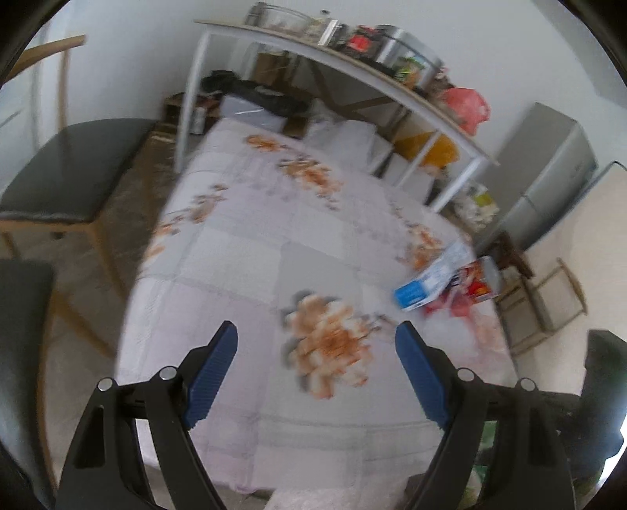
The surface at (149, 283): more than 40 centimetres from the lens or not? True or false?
False
